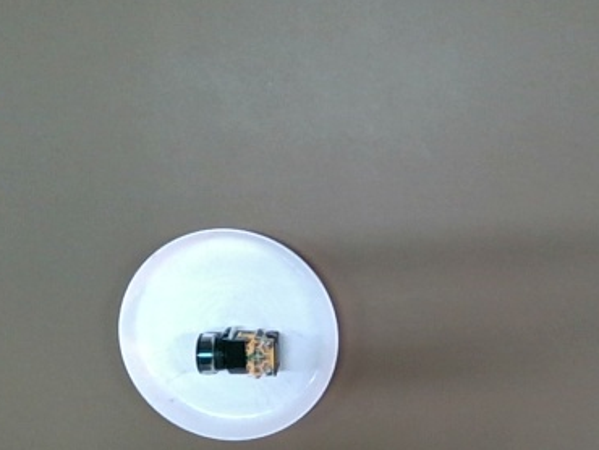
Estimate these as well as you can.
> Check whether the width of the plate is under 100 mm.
Nope
